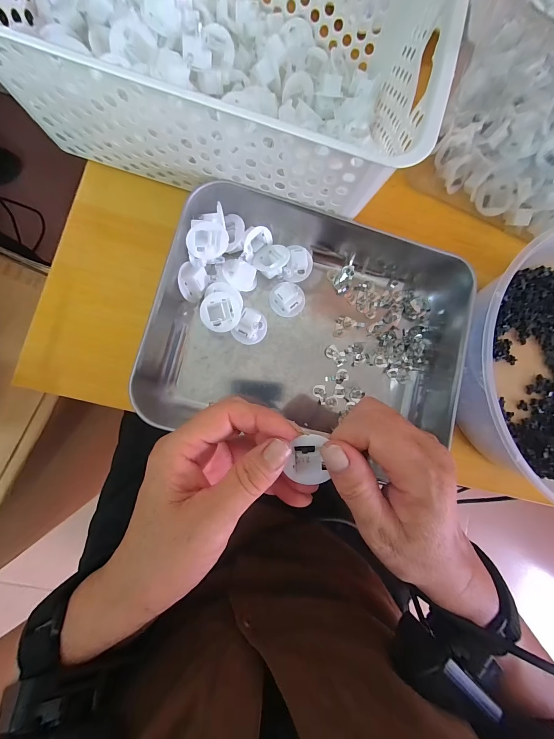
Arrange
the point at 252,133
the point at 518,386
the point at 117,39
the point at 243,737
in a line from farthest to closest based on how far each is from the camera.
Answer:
the point at 518,386 → the point at 117,39 → the point at 252,133 → the point at 243,737

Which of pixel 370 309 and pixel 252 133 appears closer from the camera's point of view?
pixel 252 133

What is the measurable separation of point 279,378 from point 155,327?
0.112m

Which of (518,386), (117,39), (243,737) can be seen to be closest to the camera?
(243,737)

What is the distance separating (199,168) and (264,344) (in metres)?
0.146

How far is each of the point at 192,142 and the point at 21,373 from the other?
0.736 feet

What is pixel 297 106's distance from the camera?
0.270 metres

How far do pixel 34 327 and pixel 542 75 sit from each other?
498 millimetres

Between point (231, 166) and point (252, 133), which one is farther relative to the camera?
point (231, 166)

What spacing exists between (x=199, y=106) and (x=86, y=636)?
0.945 feet

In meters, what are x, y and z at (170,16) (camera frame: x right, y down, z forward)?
(-0.081, -0.269, 0.224)

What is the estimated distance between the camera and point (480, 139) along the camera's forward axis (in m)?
0.289

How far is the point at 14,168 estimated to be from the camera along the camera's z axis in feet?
2.419

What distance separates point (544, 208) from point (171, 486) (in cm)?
42.1

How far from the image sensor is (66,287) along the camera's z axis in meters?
0.251

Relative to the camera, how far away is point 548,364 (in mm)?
305

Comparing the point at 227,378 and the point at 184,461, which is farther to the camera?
the point at 227,378

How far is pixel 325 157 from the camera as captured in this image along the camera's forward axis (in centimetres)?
18.6

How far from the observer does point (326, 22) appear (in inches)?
10.60

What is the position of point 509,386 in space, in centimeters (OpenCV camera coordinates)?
(23.4, 1.7, 29.7)

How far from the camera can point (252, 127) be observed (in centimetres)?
18.0

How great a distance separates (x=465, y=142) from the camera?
0.288 meters

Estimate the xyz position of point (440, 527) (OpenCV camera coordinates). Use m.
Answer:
(0.081, 0.078, 0.146)
